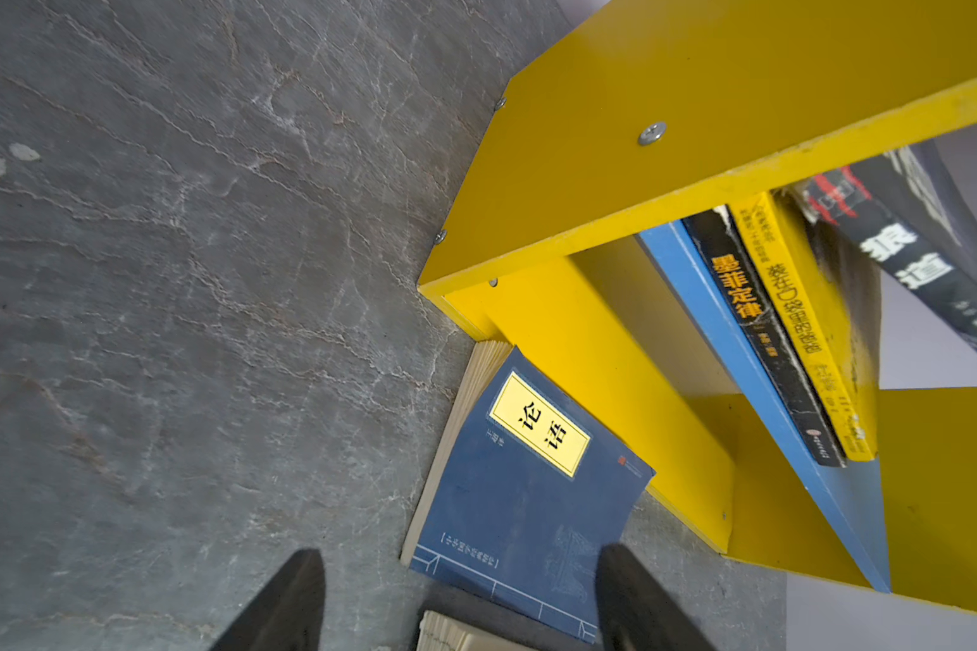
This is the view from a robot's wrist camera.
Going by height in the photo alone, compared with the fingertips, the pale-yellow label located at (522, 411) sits higher.
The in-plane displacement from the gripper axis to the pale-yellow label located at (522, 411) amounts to 0.047 meters right and 0.080 meters down.
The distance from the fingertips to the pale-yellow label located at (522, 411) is 0.187 meters.
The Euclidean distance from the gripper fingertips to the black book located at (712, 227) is 0.142 meters.
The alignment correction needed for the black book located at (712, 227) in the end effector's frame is 0.096 meters right and 0.049 meters up.
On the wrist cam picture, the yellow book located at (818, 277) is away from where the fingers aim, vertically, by 0.025 meters up.
